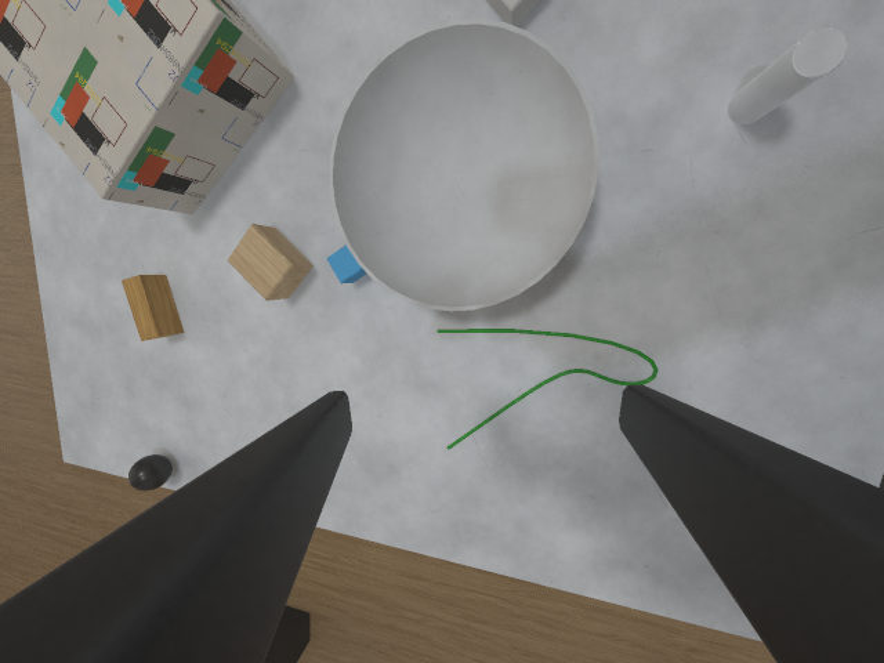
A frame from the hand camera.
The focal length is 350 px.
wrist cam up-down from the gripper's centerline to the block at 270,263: up by 1 inch
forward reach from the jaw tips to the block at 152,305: 9 inches
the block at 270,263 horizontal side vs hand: left
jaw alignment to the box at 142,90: left by 9 inches and up by 6 inches
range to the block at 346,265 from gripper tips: 9 inches
